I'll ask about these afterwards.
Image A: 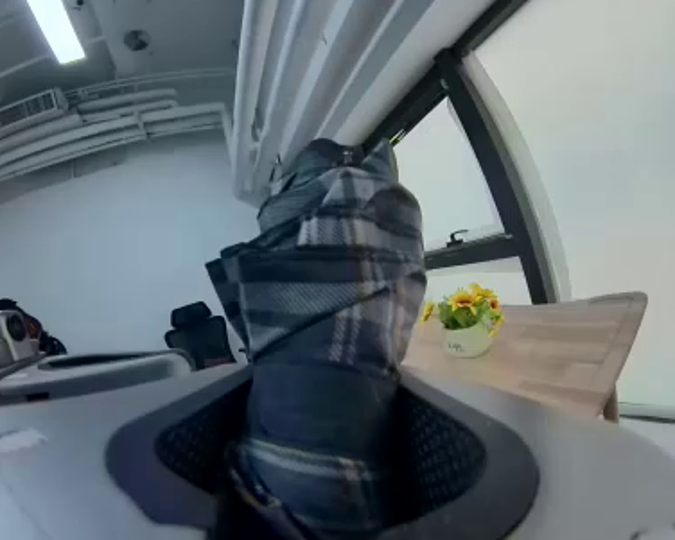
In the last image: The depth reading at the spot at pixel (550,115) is 74.7 centimetres.
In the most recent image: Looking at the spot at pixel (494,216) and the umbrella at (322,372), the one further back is the spot at pixel (494,216).
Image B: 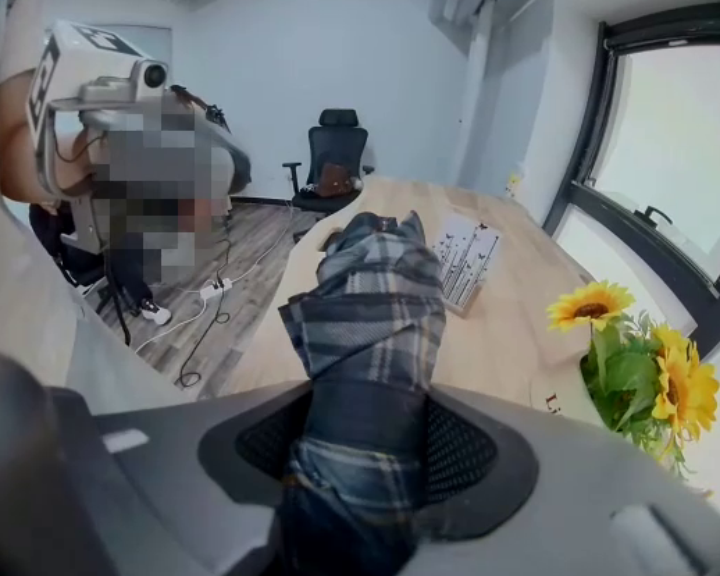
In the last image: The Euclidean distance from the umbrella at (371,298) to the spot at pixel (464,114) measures 177.5 centimetres.
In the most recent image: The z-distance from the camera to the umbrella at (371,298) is 8.9 centimetres.
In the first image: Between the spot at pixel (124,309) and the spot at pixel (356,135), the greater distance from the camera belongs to the spot at pixel (124,309).
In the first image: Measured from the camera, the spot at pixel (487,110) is 93.7 centimetres away.
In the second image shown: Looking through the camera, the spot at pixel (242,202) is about 256.0 centimetres away.
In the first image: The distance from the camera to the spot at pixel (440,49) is 90.4 centimetres.
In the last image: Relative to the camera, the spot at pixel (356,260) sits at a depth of 9.9 centimetres.
